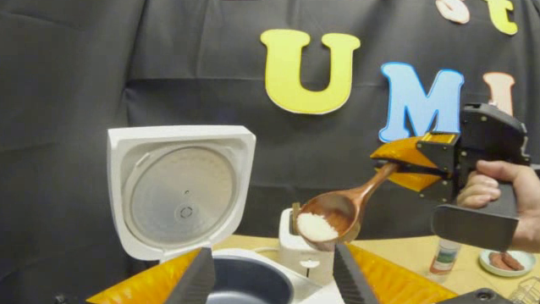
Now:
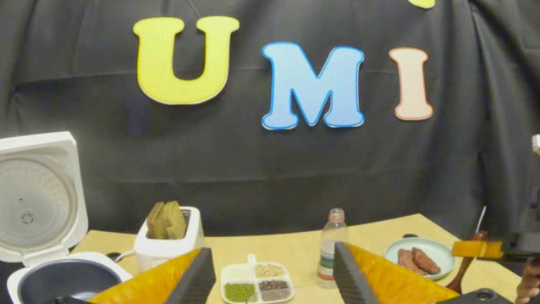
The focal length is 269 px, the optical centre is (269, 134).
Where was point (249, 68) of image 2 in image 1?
[367, 84]
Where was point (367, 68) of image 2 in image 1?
[466, 90]
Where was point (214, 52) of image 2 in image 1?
[339, 67]
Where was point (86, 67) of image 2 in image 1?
[208, 69]
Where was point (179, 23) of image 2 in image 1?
[305, 36]
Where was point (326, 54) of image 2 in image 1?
[433, 76]
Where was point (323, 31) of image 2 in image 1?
[430, 54]
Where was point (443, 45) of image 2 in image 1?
[526, 69]
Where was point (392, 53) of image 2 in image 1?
[486, 77]
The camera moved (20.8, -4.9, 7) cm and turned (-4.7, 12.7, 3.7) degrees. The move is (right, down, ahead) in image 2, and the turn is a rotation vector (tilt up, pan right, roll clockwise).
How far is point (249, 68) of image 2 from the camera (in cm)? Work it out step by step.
Match in image 1: (367, 84)
Lens distortion: too large to triangulate
Depth by eye: about 87.4 cm
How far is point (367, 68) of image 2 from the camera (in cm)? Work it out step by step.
Match in image 1: (466, 90)
Lens distortion: too large to triangulate
Depth by eye: about 92.3 cm
